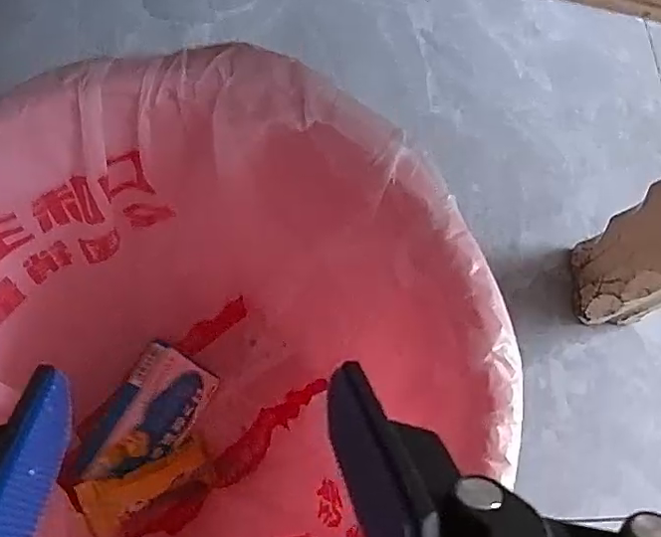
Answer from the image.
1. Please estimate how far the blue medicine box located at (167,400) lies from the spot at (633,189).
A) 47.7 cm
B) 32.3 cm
A
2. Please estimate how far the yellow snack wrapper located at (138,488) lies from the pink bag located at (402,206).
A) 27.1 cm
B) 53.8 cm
A
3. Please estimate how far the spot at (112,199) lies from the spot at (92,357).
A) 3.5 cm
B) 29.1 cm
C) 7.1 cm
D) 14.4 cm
D
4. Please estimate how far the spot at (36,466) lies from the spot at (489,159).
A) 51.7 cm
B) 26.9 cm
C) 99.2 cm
A
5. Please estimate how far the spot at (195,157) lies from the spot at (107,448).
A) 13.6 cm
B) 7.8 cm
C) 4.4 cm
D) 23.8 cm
D
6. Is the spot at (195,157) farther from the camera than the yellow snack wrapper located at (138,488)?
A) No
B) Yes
A
